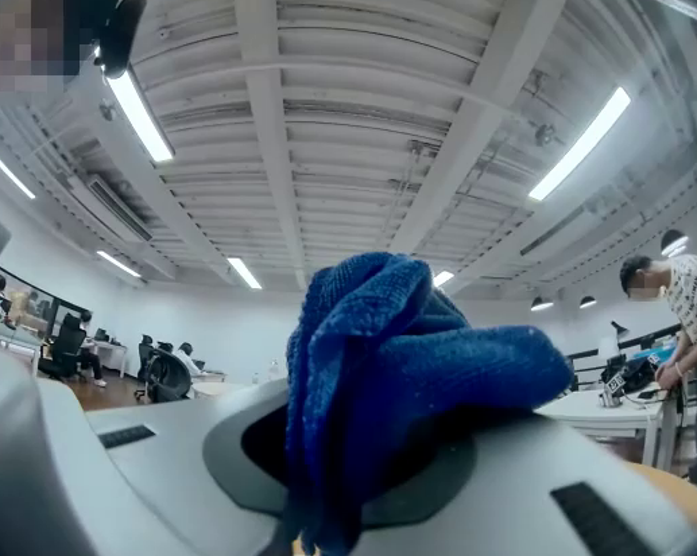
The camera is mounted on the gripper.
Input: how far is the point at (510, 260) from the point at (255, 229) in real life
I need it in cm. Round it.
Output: approx. 429 cm
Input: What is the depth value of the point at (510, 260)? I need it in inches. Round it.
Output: approx. 122 in
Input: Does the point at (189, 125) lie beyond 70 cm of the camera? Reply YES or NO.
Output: YES
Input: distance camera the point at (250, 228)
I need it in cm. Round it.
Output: approx. 273 cm
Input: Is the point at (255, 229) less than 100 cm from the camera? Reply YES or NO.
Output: NO
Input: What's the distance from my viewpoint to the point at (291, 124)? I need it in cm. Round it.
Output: approx. 138 cm
